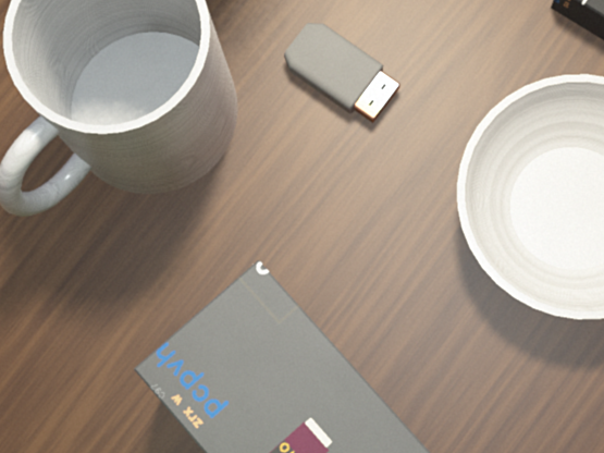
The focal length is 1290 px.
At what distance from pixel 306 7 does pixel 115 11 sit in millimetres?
90

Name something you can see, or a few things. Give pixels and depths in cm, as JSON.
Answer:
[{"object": "plug", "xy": [340, 71], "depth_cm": 58.0}, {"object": "mug", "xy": [115, 72], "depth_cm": 59.4}, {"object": "bowl", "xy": [582, 196], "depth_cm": 57.1}]

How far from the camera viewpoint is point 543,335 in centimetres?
56.4

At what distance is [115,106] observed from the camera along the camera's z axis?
1.939 feet

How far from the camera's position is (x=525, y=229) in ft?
1.868

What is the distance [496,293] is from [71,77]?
0.213 metres

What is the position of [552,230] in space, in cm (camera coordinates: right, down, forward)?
(11.1, 0.2, 56.9)

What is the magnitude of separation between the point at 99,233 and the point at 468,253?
0.543ft

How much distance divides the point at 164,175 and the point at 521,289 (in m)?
0.160

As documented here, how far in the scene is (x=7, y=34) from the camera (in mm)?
496

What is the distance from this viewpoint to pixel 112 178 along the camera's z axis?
22.24 inches

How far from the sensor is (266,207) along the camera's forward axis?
22.91 inches

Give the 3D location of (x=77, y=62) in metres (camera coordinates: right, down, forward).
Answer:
(-0.101, -0.074, 0.584)

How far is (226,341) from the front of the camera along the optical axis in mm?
495

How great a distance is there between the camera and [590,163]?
1.882 feet
